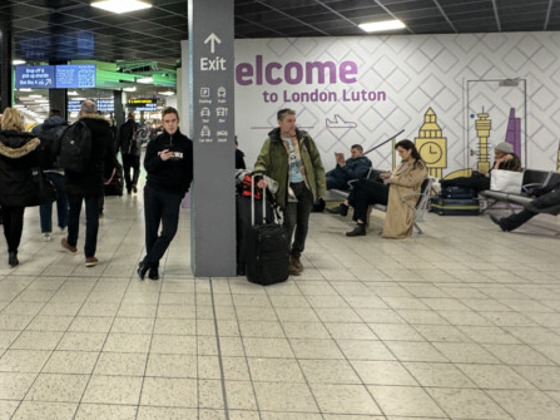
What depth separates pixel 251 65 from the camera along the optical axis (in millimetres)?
10837

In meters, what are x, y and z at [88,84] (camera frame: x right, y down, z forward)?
(-5.15, -3.37, 12.70)

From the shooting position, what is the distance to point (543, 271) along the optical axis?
644 centimetres

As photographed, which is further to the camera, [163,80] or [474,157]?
[163,80]

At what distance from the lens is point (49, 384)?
2.84 metres

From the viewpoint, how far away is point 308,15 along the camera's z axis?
9.00 metres

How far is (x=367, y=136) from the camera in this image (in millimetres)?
11558

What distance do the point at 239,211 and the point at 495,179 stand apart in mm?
5955

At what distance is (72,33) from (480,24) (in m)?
7.90

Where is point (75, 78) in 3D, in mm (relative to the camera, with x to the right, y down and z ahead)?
(-5376, -3473, 12360)

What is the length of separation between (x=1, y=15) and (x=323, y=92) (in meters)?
6.71

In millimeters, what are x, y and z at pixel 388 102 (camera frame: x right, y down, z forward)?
(2144, -2365, 11509)

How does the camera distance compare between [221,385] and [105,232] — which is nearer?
[221,385]

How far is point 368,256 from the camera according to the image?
22.0ft

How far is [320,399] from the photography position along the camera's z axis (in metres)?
3.05

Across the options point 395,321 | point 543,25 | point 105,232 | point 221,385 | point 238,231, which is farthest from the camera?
point 543,25

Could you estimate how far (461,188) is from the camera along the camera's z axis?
1043cm

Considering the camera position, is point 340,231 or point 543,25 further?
point 543,25

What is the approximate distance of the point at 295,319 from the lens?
4.28 meters

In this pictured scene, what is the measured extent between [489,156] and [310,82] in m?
3.88

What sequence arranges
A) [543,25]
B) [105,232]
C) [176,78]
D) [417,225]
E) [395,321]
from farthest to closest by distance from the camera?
[176,78] → [543,25] → [417,225] → [105,232] → [395,321]

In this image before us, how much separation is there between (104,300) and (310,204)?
247cm

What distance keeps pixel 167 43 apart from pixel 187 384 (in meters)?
9.53
